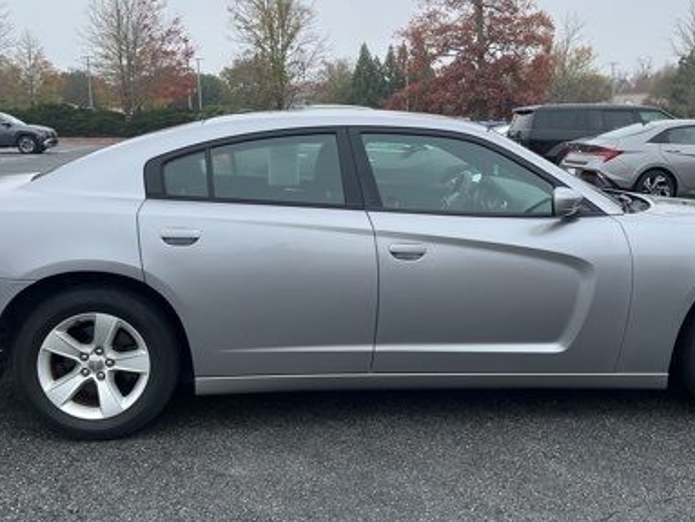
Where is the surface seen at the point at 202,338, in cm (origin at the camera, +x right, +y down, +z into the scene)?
(-64, 34, 361)

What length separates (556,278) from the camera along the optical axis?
3.60 meters

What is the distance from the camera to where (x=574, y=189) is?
3708 millimetres

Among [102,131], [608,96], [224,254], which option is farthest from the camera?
[608,96]

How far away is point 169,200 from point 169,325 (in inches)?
22.2

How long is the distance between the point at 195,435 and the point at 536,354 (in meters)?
1.60

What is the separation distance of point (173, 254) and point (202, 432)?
0.85 m

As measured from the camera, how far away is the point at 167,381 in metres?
3.65

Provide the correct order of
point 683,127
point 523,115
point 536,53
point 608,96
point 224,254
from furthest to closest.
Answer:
point 608,96, point 536,53, point 523,115, point 683,127, point 224,254

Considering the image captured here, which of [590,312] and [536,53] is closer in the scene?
[590,312]

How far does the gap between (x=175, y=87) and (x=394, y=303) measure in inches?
1988

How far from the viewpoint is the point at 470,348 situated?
3.64 metres

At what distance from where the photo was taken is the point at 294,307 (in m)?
3.58

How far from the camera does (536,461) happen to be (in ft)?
11.2

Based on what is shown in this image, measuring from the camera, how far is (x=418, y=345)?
3.64m

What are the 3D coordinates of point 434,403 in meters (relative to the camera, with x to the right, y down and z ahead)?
(0.44, 0.72, 4.07)

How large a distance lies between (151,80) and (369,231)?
48625 millimetres

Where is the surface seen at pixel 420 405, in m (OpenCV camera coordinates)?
(0.37, 0.72, 4.05)

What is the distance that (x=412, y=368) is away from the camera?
12.0ft

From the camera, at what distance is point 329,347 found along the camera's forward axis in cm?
363

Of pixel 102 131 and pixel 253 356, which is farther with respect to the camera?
pixel 102 131

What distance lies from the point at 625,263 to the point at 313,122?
1.59 m

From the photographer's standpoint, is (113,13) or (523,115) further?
(113,13)
